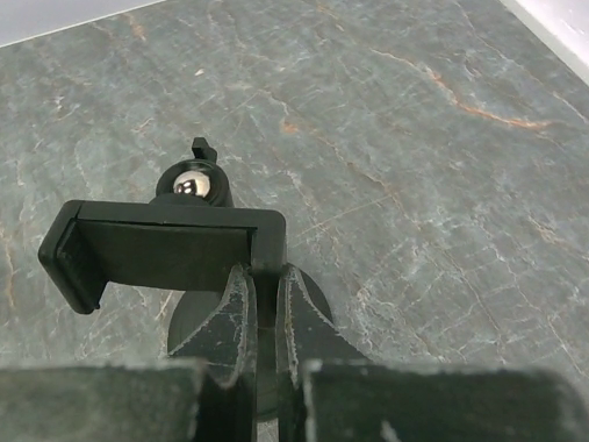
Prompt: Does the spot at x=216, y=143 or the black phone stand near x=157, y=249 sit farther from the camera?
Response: the spot at x=216, y=143

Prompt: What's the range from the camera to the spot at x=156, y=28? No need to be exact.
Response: about 0.51 metres

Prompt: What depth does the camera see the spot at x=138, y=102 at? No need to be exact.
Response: about 0.45 metres

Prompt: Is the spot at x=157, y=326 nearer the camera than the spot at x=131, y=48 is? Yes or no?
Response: yes

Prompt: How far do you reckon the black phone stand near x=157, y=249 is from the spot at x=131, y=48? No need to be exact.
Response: about 0.42 metres

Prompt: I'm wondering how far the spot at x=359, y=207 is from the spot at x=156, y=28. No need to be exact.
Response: about 0.33 metres

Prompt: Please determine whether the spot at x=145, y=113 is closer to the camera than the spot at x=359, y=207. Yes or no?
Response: no

